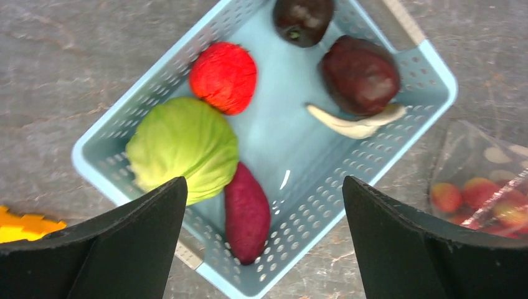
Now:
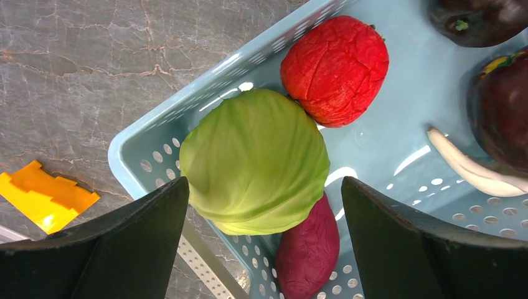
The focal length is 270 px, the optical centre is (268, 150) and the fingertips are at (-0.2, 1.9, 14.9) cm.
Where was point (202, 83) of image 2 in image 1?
[130, 96]
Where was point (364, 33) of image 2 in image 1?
[231, 48]
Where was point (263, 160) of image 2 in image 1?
[182, 134]
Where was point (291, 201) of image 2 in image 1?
[210, 161]
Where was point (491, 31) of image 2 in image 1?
[309, 34]
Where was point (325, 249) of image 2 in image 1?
[256, 207]
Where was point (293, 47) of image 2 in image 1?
[192, 66]
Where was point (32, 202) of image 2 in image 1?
[4, 236]
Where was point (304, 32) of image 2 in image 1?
[197, 55]
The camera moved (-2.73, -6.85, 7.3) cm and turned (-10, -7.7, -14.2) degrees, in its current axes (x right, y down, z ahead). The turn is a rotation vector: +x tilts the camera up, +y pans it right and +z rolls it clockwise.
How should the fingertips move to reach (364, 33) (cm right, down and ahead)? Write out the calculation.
Same point in image 1: (231, 48)
Lens distortion: small
Without the rotation = (231, 48) rotated by (10, 7.7, 14.2) degrees = (300, -11)
Parallax in x = 300 - 364 = -64 px
Pixels from centre = 300 - 268 = 32 px
Depth = (focal length * move right - pixels from centre * move ahead) / parallax = (270 * (-2.73) - 32 * 7.3) / (-64) = (-737.1 - 233.6) / (-64) = -970.7 / (-64) = 15.2 cm
Right of the camera = (x - centre x) * depth / focal length = (364 - 268) * 15.2 / 270 = 5.4 cm
Down from the camera = (y - centre y) * depth / focal length = (33 - 150) * 15.2 / 270 = -6.6 cm
Offset = (right, down, depth) - fingertips = (5.4, -6.6, 15.2) - (-0.2, 1.9, 14.9) = (5.6, -8.5, 0.3) cm
Between the fingers? no
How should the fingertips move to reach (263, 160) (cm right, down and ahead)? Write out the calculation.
Same point in image 1: (182, 134)
Lens distortion: small
Without the rotation = (182, 134) rotated by (10, 7.7, 14.2) degrees = (231, 71)
Parallax in y = 71 - 160 = -89 px
Pixels from centre = 71 - 150 = -79 px
Depth = (focal length * move down - pixels from centre * move ahead) / parallax = (270 * (-6.85) - (-79) * 7.3) / (-89) = (-1849.5 - (-576.7)) / (-89) = -1272.8 / (-89) = 14.3 cm
Right of the camera = (x - centre x) * depth / focal length = (263 - 268) * 14.3 / 270 = -0.3 cm
Down from the camera = (y - centre y) * depth / focal length = (160 - 150) * 14.3 / 270 = 0.5 cm
Offset = (right, down, depth) - fingertips = (-0.3, 0.5, 14.3) - (-0.2, 1.9, 14.9) = (-0.1, -1.4, -0.6) cm
Between the fingers? maybe
